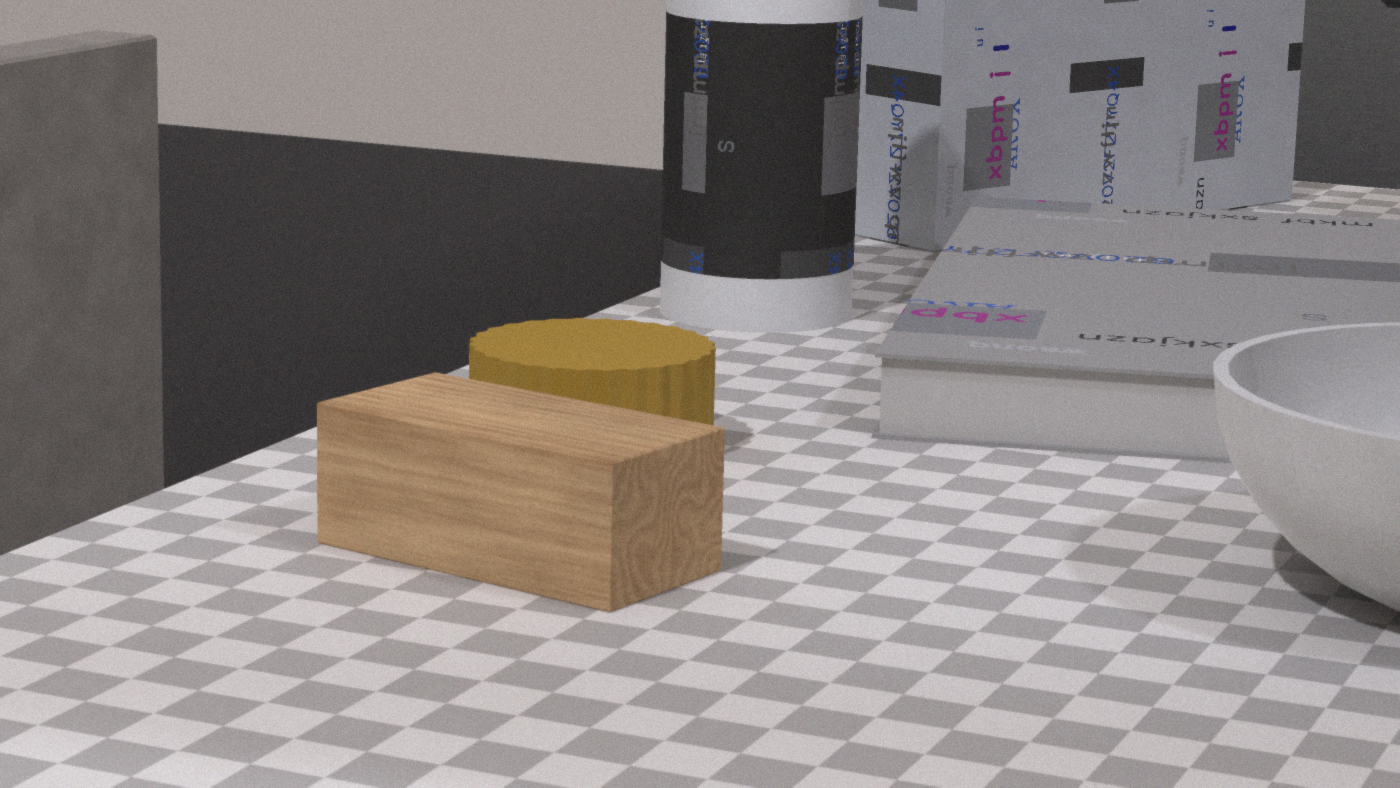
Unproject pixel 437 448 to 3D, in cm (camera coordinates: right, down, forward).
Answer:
(-5.2, 1.1, 61.0)

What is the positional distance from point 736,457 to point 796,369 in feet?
0.317

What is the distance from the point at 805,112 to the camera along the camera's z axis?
2.750 ft

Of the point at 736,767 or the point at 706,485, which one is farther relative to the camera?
the point at 706,485

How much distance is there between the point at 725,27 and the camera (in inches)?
32.78

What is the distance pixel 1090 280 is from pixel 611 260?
13.646 feet

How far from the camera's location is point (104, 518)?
648mm

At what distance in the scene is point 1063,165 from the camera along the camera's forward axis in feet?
3.305

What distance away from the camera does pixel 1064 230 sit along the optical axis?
900 mm

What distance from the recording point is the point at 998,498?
682 mm

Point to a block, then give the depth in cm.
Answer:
[521,489], 59.9 cm

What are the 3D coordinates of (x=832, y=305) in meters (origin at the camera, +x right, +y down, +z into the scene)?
(0.037, -0.025, 0.858)

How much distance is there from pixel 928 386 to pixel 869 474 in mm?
39

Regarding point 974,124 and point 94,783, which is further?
point 974,124

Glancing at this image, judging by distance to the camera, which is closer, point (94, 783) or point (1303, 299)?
point (94, 783)

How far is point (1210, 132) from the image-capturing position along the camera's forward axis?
1054mm

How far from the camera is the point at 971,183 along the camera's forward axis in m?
0.980
